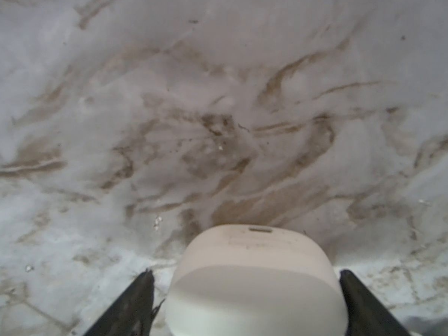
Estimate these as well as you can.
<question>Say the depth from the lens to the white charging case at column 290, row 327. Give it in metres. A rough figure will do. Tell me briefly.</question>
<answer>Estimated at 0.07 metres.</answer>
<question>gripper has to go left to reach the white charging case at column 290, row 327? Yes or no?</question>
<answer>no</answer>
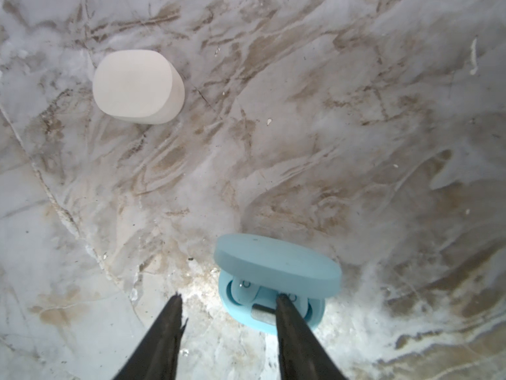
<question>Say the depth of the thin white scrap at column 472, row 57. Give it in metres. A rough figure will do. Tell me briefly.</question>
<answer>Estimated at 0.12 metres.</answer>
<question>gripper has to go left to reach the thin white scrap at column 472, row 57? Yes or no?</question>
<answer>no</answer>
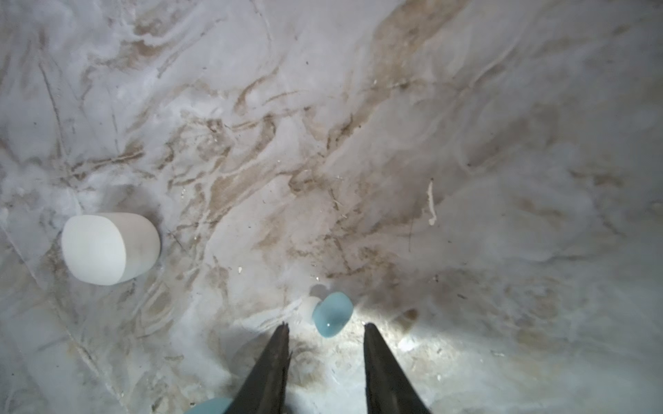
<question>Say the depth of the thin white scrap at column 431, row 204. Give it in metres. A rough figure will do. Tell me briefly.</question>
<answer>Estimated at 0.11 metres.</answer>
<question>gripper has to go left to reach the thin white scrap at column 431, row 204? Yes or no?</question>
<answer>no</answer>
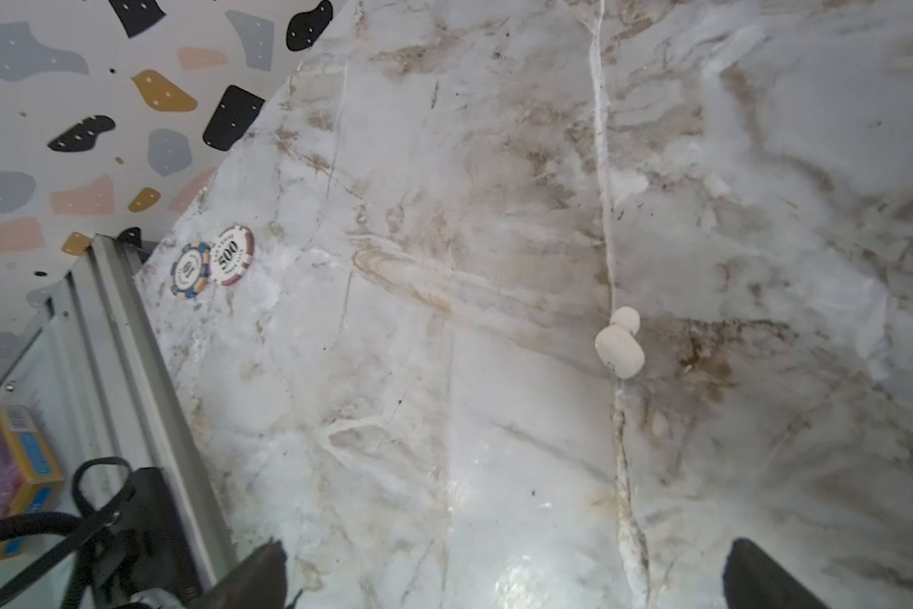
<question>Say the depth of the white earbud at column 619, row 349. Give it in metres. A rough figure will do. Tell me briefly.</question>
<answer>Estimated at 0.18 metres.</answer>
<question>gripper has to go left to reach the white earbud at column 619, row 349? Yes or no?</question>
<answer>no</answer>
